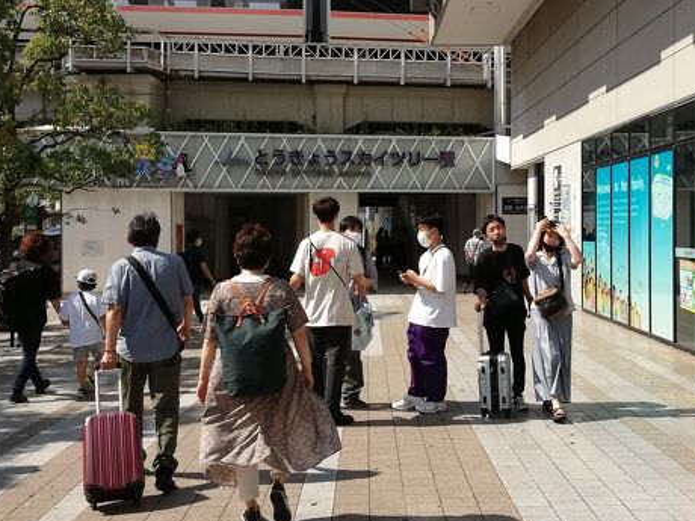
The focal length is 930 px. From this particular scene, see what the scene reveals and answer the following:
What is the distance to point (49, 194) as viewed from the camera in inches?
696

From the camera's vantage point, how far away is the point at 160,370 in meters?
5.83

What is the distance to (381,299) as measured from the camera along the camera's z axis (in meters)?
22.7

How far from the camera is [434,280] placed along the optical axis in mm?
7728

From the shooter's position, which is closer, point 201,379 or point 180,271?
point 201,379

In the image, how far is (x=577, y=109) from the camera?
16580 mm

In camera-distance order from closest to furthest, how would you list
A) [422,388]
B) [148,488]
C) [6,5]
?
[148,488]
[422,388]
[6,5]

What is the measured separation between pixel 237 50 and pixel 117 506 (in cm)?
2284

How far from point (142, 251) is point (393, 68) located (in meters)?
23.0

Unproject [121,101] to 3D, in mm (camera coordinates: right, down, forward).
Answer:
(-4151, -2921, 17334)

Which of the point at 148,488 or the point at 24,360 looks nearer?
the point at 148,488

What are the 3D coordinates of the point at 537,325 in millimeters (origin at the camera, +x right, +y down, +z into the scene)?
(1604, 550, 7859)

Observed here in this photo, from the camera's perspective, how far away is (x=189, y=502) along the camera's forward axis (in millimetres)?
5645

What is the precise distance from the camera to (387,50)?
2802cm

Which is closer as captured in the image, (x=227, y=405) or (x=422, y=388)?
(x=227, y=405)

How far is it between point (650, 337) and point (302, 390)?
9098 millimetres

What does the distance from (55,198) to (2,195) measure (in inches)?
56.4

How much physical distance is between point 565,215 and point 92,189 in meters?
11.3

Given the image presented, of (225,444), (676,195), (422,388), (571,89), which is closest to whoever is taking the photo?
(225,444)

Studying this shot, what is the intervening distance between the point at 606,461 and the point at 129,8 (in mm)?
21871

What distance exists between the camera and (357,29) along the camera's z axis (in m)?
26.3

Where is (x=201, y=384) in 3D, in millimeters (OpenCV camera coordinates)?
(-776, 660, 5033)

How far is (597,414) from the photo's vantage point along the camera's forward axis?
798 cm
